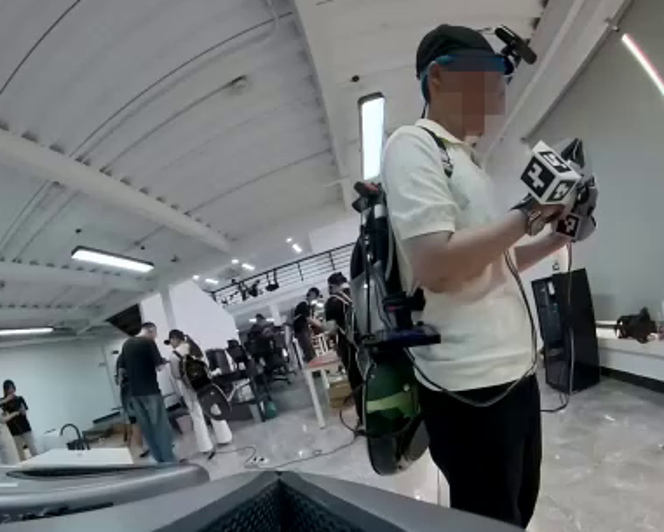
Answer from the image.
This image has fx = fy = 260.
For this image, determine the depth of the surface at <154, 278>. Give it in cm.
Roughly 322.9cm.
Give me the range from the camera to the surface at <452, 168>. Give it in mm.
536mm.
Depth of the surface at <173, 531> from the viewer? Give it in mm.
Estimated at 38mm.
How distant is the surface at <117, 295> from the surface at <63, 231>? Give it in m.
They're about 1.725m apart.
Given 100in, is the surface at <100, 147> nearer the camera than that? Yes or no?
Yes.
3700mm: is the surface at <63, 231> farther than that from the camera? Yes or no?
No.
